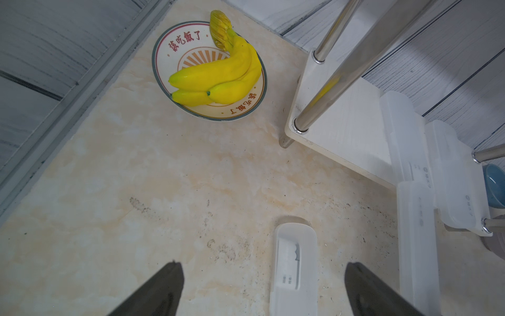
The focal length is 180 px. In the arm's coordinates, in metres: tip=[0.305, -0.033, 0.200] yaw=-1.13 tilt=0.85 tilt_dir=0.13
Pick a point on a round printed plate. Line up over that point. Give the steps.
Round printed plate: pixel (161, 46)
Going straight down, the gripper lands at: (218, 244)
Offset right in the image ≈ -0.118 m
Offset up in the image ≈ 0.297 m
Image right, in the arm's axes = (cos(yaw), sin(yaw)) = (cos(-1.13), sin(-1.13)) = (0.427, -0.904)
Image up, in the arm's axes = (-sin(yaw), cos(yaw)) = (0.904, 0.427)
Move = offset right * image right + offset up * image up = -0.118 * (0.427, -0.904) + 0.297 * (0.904, 0.427) = (0.218, 0.233) m
New position = tip + move = (0.305, -0.033) + (0.218, 0.233) = (0.523, 0.200) m
Distance to move = sqrt(0.218^2 + 0.233^2) = 0.319 m
Lined up to begin with (within 0.02 m)? 0.319 >= 0.02, so no
